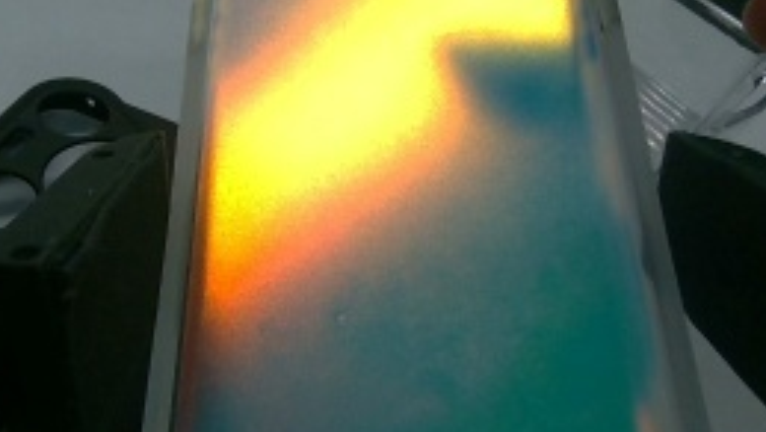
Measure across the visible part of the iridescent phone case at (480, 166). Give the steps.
Physical span ≈ 6.7 cm
Edge pixels: (179, 168), (646, 165)
Span in the image = sqrt((646 - 179)^2 + (168 - 165)^2) = 467 px
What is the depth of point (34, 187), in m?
0.156
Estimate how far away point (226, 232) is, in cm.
9.2
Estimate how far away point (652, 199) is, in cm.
8.8
